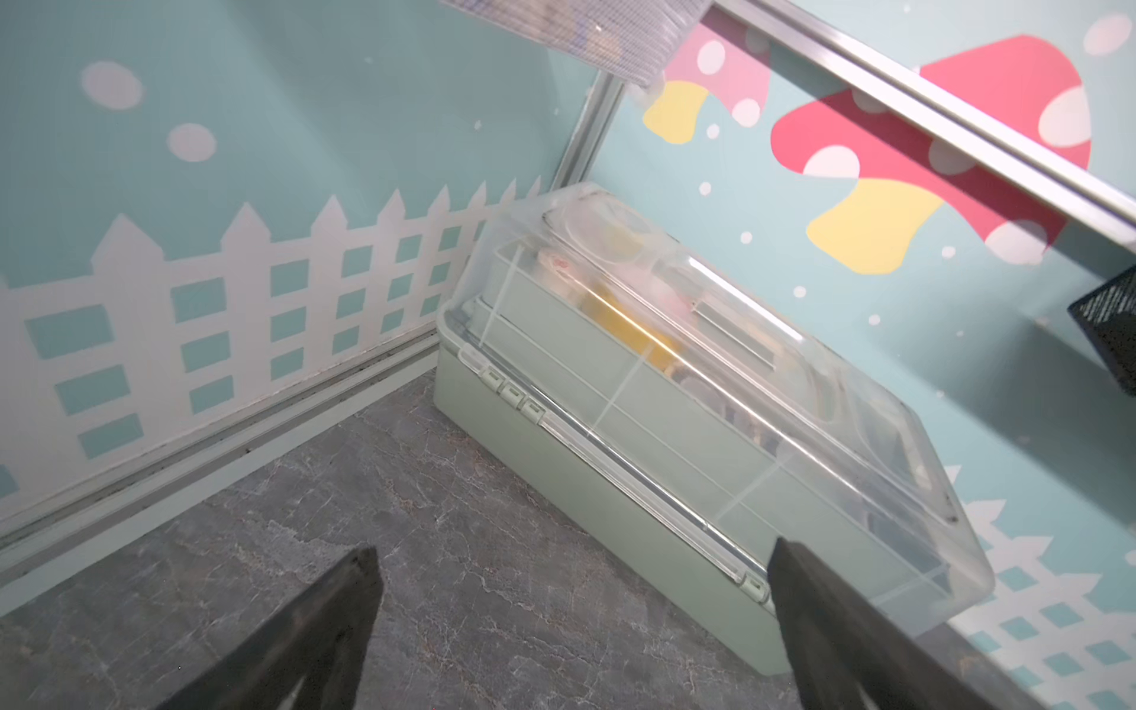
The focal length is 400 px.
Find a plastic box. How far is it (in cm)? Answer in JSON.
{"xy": [723, 420], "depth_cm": 25.7}
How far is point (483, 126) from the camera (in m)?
0.393
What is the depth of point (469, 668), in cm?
27.2
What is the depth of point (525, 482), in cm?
38.6
